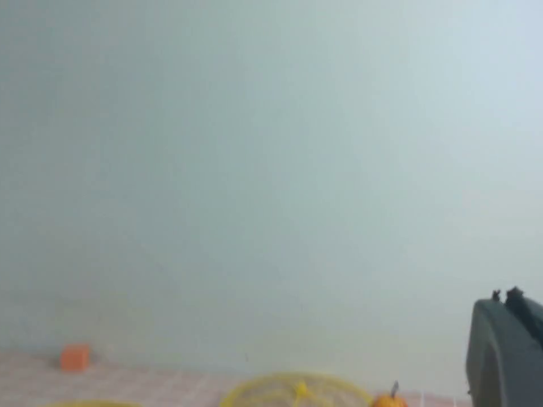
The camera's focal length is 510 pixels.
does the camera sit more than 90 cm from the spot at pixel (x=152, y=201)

no

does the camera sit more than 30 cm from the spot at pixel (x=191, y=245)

yes

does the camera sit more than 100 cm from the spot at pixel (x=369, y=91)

no

